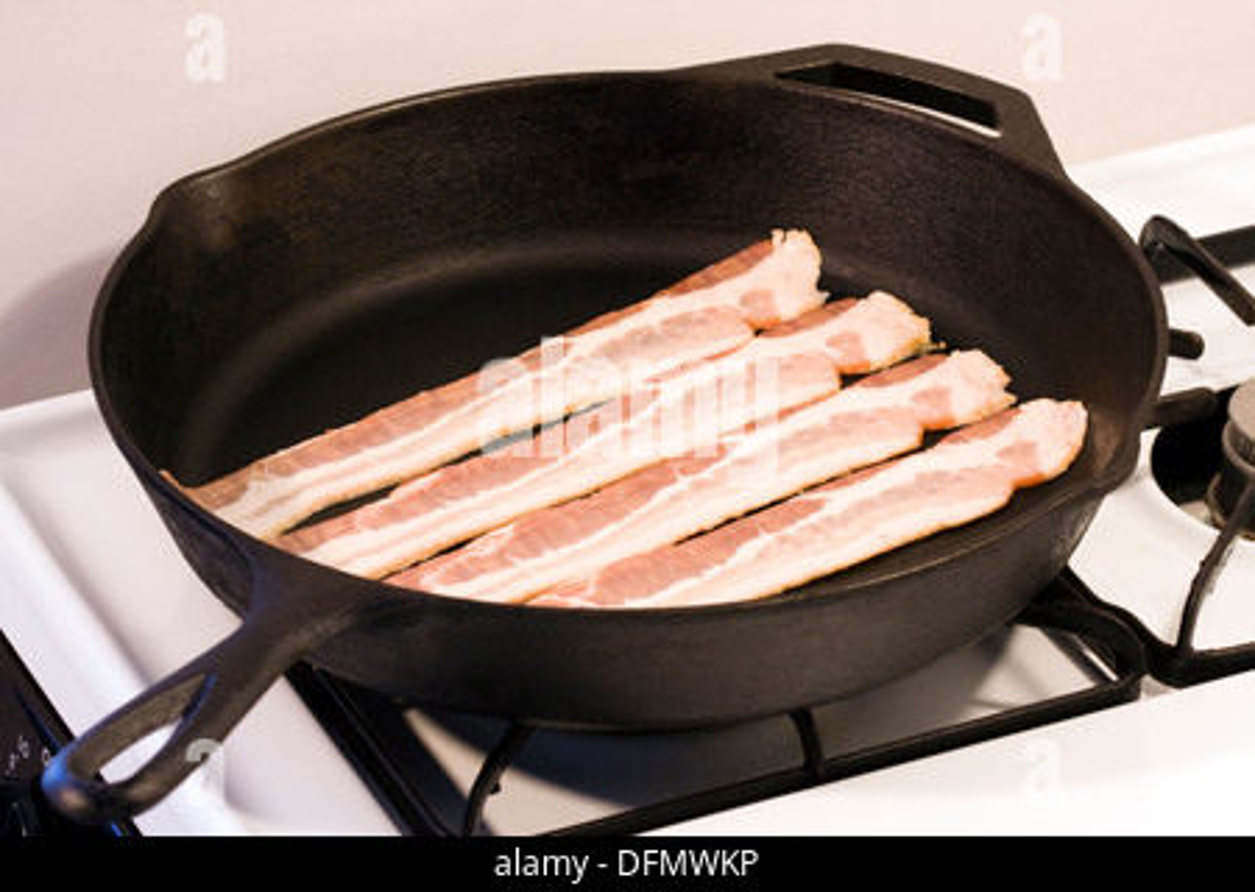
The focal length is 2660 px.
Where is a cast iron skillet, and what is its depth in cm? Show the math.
Location: (548, 257)
Edges: (129, 458), (1142, 257)
Apparent size = sqrt((1142 - 129)^2 + (458 - 257)^2) = 1033 px
Physical size: about 30.7 cm
Depth = focal length * physical size / apparent size = 2660 * 30.7 / 1033 = 79.1 cm
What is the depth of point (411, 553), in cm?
71.4
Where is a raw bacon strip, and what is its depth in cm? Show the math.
Location: (525, 388)
Edges: (213, 511), (815, 266)
Apparent size = sqrt((815 - 213)^2 + (511 - 266)^2) = 650 px
Physical size: about 19.0 cm
Depth = focal length * physical size / apparent size = 2660 * 19.0 / 650 = 77.8 cm
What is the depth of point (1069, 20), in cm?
92.7
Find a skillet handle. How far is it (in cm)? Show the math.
Location: (910, 90)
Edges: (693, 68), (1044, 126)
Apparent size = sqrt((1044 - 693)^2 + (126 - 68)^2) = 356 px
Physical size: about 10.9 cm
Depth = focal length * physical size / apparent size = 2660 * 10.9 / 356 = 81.4 cm
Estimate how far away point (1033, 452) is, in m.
0.741
